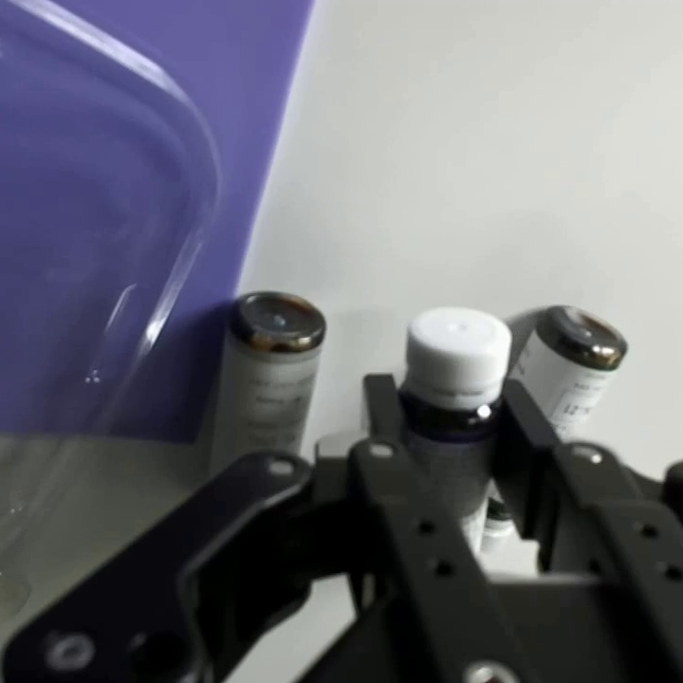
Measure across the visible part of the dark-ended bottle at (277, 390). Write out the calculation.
True span ≈ 2.4 cm
Endpoints: (217, 377), (311, 398)
Apparent span = √((311 - 217)² + (398 - 377)²) = 96 px
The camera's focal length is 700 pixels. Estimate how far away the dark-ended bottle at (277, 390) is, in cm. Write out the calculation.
Depth = focal length · true span / apparent span = 700 · 2.4 / 96 = 17.5 cm
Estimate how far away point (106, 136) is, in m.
0.147
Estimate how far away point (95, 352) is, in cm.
17.6
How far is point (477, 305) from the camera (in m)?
0.195
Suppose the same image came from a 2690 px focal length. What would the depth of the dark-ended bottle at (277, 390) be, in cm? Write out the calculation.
Depth = focal length · true span / apparent span = 2690 · 2.4 / 96 = 67.2 cm
